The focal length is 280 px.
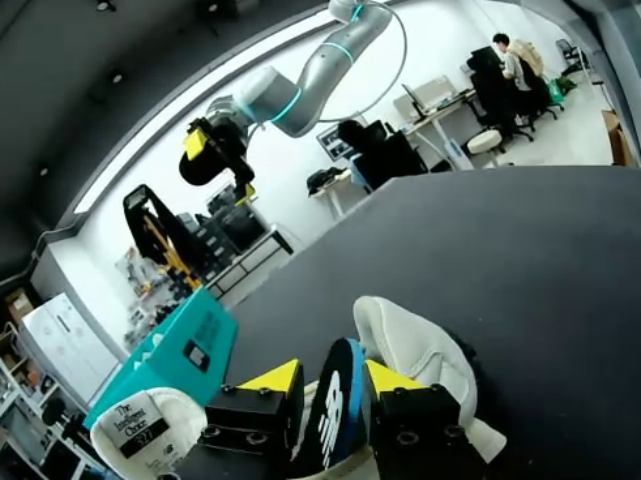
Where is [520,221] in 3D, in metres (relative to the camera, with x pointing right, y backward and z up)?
(0.246, -0.277, 0.028)

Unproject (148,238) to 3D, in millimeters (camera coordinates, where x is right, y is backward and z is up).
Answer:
(-1537, -2121, 40)

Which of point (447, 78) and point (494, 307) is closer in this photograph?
point (494, 307)

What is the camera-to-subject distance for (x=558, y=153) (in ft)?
5.564

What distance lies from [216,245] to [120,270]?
1551mm

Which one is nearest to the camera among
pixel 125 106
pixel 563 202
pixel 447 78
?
pixel 563 202

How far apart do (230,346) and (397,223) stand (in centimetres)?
44.9

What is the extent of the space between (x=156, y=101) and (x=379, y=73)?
269.0cm

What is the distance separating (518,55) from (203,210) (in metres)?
4.297

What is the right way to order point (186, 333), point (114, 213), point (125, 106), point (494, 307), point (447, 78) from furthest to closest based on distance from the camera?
point (447, 78)
point (114, 213)
point (125, 106)
point (186, 333)
point (494, 307)

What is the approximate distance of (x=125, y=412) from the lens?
0.321 ft

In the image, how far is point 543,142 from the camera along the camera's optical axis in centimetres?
204.1

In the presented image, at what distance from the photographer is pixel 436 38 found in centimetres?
301.7

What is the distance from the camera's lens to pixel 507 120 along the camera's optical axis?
2.472 meters

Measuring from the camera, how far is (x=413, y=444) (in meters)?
0.057

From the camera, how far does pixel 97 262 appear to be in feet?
9.152

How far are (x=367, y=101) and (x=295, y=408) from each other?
3.506 m

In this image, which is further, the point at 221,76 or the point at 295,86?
the point at 221,76

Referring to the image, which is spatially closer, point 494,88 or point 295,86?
point 295,86

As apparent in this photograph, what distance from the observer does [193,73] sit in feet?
7.970

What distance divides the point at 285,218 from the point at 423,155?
187.4 centimetres

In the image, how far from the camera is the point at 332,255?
65.7 centimetres

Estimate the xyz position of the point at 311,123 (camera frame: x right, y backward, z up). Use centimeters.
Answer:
(-2.1, -55.7, 25.1)
